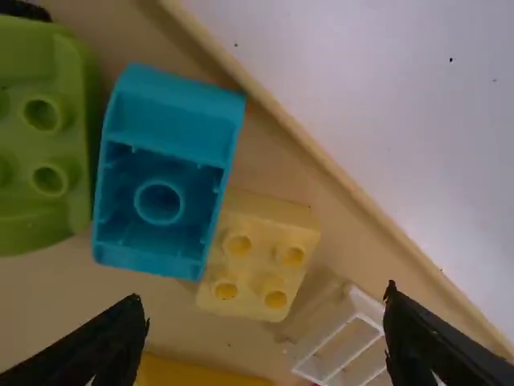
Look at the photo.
To aim at the pale block at 261,256, where should the TCP go, across and up or down? -> Left: 1 millimetre and up: 14 millimetres.
how far away is the pale block at 261,256 from the camera in this shot -> Approx. 95 millimetres.
